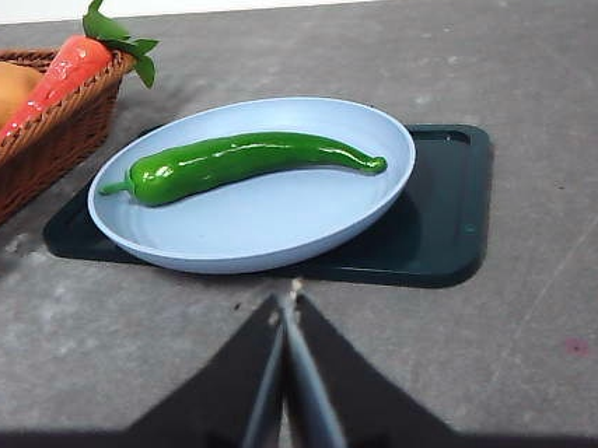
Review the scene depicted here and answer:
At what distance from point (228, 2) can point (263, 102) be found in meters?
0.354

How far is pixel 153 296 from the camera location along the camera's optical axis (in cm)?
34.2

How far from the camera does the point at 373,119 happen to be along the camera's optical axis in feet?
1.372

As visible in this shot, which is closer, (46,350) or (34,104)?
(46,350)

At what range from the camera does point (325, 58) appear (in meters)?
0.589

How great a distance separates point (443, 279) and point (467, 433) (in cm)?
8.7

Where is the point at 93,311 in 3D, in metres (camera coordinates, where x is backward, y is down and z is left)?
(-0.338, 0.047, 0.110)

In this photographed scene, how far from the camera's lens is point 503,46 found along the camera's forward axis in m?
0.550

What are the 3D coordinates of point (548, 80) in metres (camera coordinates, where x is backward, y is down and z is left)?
(-0.484, -0.110, -0.191)

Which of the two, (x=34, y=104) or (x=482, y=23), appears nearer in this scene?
(x=34, y=104)

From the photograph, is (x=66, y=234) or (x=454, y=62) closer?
(x=66, y=234)

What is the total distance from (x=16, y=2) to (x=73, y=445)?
0.900m

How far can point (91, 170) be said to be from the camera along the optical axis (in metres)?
0.473

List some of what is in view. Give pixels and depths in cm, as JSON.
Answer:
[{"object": "dark tray", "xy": [444, 221], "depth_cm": 35.3}, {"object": "blue plate", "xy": [247, 226], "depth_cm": 37.3}, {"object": "pepper", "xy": [242, 161], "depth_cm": 40.3}]

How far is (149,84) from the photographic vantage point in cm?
53.3

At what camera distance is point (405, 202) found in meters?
0.375

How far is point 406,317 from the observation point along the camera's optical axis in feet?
0.998

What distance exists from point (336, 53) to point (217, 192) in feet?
0.824
